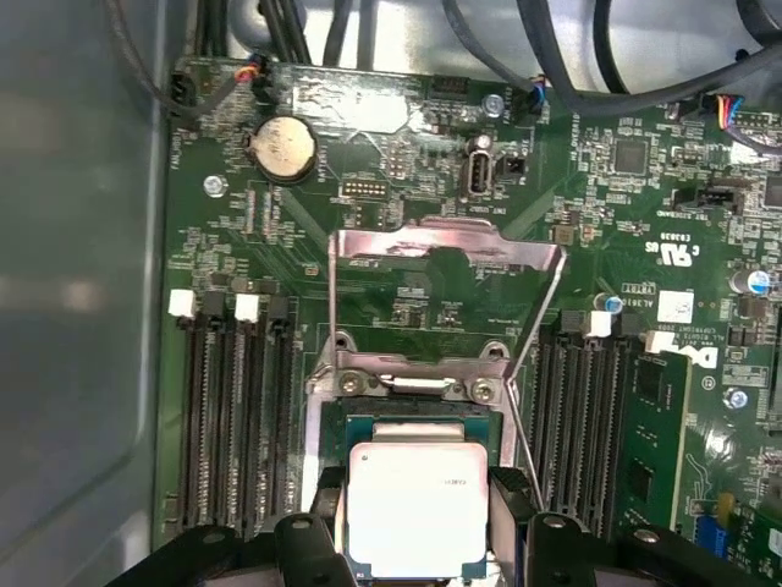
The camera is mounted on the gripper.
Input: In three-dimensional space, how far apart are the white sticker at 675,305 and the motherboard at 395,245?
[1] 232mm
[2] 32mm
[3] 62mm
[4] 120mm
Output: [4]
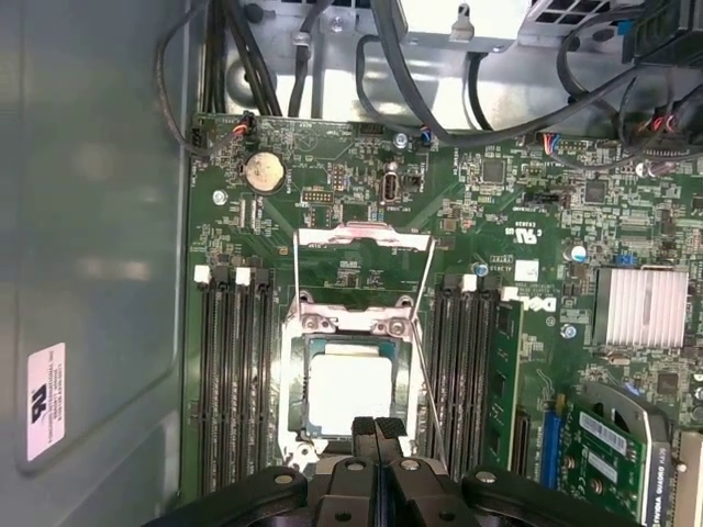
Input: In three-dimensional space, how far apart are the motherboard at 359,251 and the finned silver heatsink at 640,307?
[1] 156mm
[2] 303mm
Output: [1]
